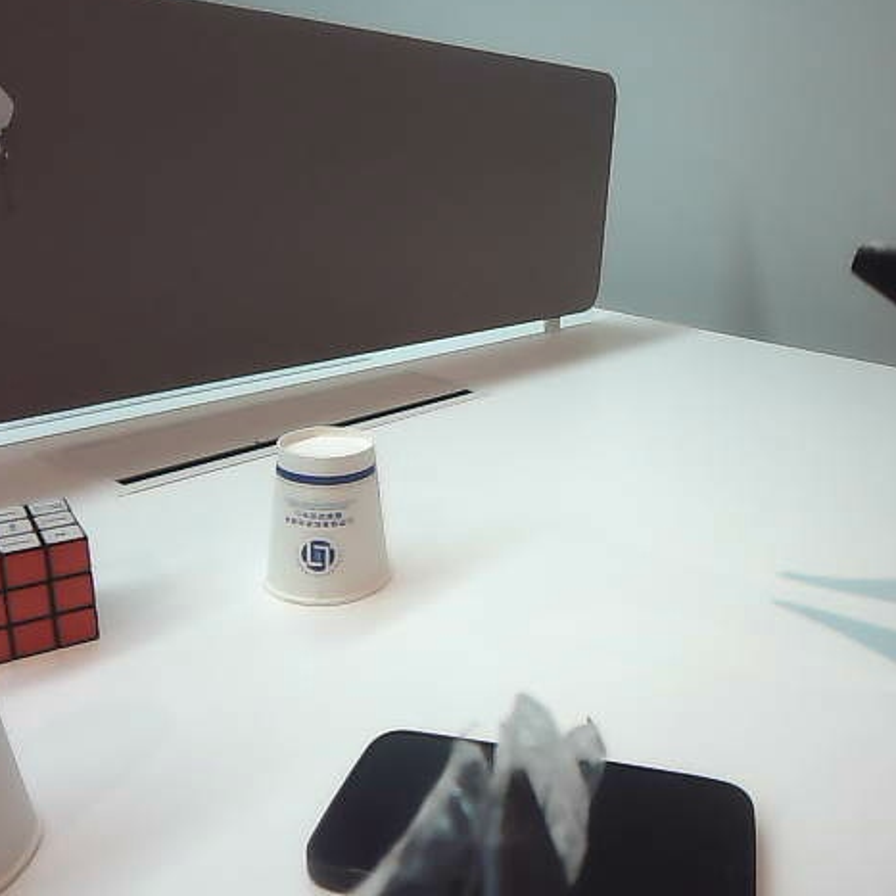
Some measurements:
the black phone z-depth: 34 cm
the black phone left or right of hand: Right
tool-frame up/down offset to the black phone: Down by 22 cm
